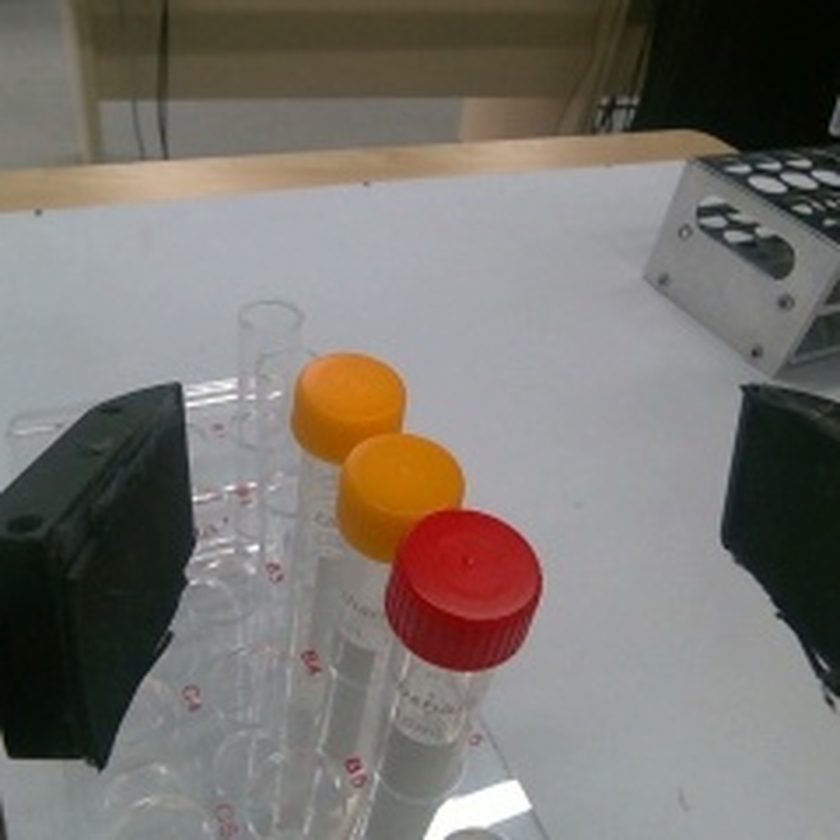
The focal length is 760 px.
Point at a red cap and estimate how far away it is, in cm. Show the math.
Position in the image: (467, 568)
Edge pixels: (438, 666), (488, 516)
Size in pixels = sqrt((488 - 438)^2 + (666 - 516)^2) = 158 px
True size: about 2.2 cm
Distance from the camera = focal length * true size / size in pixels = 760 * 2.2 / 158 = 10.6 cm
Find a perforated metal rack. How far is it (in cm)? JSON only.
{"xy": [838, 246], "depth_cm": 33.7}
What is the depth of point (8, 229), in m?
0.400
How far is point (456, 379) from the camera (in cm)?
34.9
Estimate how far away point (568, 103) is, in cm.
180.1
